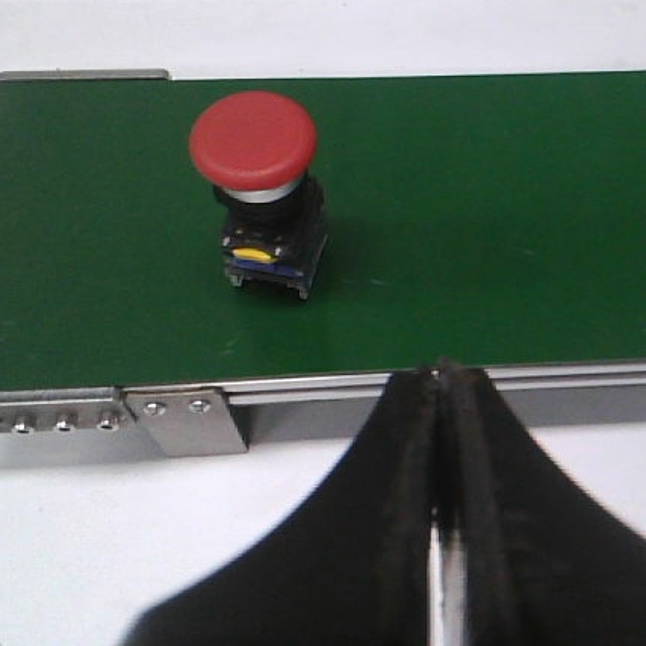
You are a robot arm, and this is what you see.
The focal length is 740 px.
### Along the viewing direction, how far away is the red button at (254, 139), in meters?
That's 0.233 m.

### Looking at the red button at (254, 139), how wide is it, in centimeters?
I'd estimate 3.9 cm.

